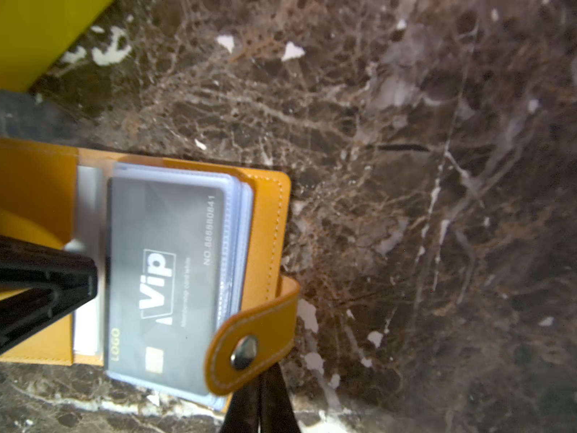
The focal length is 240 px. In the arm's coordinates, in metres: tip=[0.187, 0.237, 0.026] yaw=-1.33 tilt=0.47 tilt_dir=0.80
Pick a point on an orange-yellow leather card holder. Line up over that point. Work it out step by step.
Orange-yellow leather card holder: pixel (1, 184)
Going straight down, the gripper lands at: (265, 341)
Gap right in the image ~ -0.116 m
Gap up in the image ~ 0.067 m
Image right, in the arm's axes = (cos(yaw), sin(yaw)) = (cos(-1.33), sin(-1.33)) = (0.238, -0.971)
Image up, in the arm's axes = (-sin(yaw), cos(yaw)) = (0.971, 0.238)
Move = gap right * image right + gap up * image up = -0.116 * (0.238, -0.971) + 0.067 * (0.971, 0.238) = (0.037, 0.129) m
Target = tip + move = (0.187, 0.237) + (0.037, 0.129) = (0.224, 0.366) m
Length of the move = sqrt(0.037**2 + 0.129**2) = 0.134 m
Already lined up (within 0.02 m)? 0.134 >= 0.02, so no
